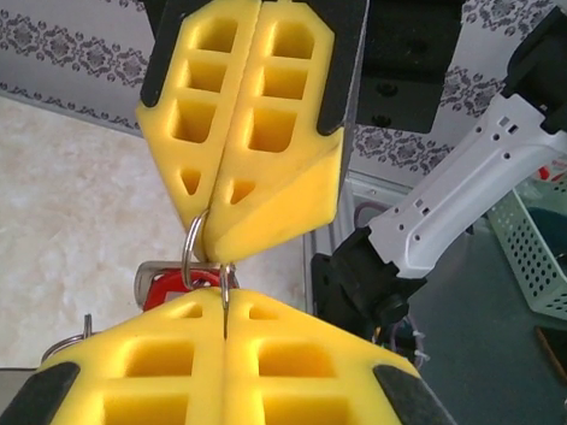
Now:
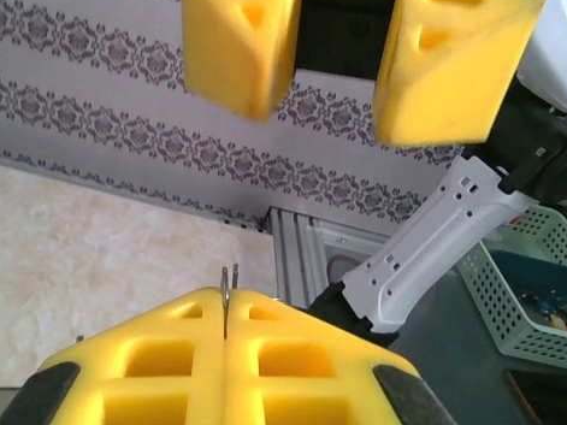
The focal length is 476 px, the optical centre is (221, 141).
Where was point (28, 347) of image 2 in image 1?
[56, 277]
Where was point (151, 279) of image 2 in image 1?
[176, 220]
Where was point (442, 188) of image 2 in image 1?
[478, 129]
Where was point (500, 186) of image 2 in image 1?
[543, 125]
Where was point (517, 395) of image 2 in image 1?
[546, 352]
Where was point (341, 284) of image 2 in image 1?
[367, 229]
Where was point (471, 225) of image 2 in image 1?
[509, 168]
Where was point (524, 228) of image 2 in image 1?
[566, 188]
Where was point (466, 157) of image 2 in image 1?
[506, 95]
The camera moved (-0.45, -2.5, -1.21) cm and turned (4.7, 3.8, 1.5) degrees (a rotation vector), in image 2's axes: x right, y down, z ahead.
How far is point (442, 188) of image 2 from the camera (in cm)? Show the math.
In image 1: (478, 129)
Lens distortion: small
Corrected for the turn = (478, 129) rotated by (-4.7, -3.8, -1.5) degrees = (439, 162)
Disparity in y = 162 - 188 = -26 px
Pixels from centre = 162 - 141 = 21 px
Depth = (focal length * move down - pixels from centre * move ahead) / disparity = (476 * (-2.5) - 21 * (-1.21)) / (-26) = (-1190 - (-25.41)) / (-26) = -1164.59 / (-26) = 44.8 cm
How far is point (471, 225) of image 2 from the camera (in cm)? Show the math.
In image 1: (509, 168)
Lens distortion: small
Corrected for the turn = (509, 168) rotated by (-4.7, -3.8, -1.5) degrees = (470, 199)
Disparity in y = 199 - 225 = -26 px
Pixels from centre = 199 - 141 = 58 px
Depth = (focal length * move down - pixels from centre * move ahead) / disparity = (476 * (-2.5) - 58 * (-1.21)) / (-26) = (-1190 - (-70.18)) / (-26) = -1119.82 / (-26) = 43.1 cm
